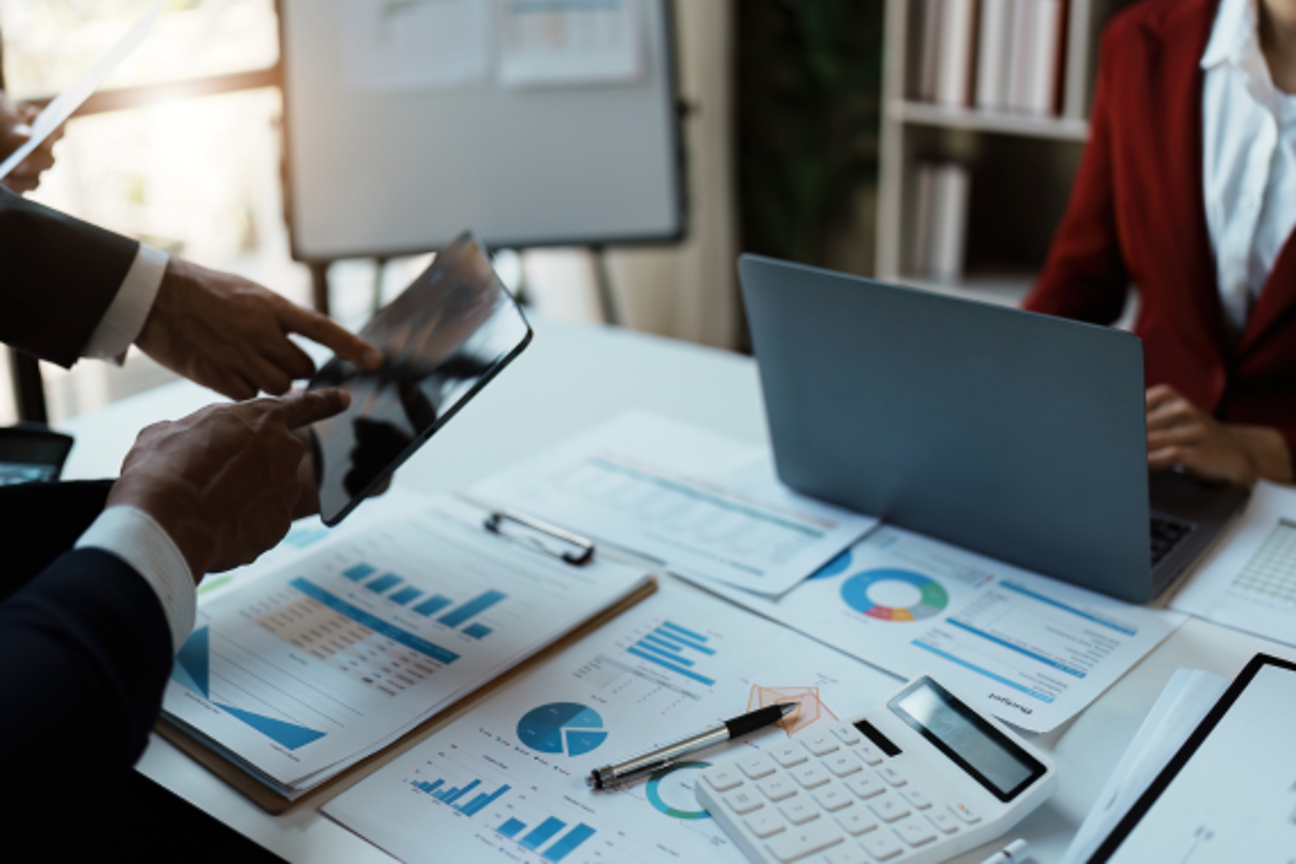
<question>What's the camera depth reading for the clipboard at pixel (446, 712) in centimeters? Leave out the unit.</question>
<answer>103.3</answer>
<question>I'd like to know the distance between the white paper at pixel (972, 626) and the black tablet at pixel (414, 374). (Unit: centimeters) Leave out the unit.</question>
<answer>40.2</answer>
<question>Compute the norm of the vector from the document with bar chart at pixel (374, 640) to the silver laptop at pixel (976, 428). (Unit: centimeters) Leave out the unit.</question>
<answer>40.9</answer>
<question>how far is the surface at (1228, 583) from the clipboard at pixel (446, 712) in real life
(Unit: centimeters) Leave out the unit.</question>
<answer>52.1</answer>
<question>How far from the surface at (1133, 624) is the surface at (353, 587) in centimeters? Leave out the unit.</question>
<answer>50.9</answer>
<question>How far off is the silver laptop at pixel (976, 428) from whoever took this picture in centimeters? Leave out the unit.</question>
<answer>111.7</answer>
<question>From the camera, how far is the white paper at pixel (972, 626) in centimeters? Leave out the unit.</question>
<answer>110.2</answer>
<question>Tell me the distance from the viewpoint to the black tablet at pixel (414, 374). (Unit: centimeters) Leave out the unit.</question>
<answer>116.3</answer>
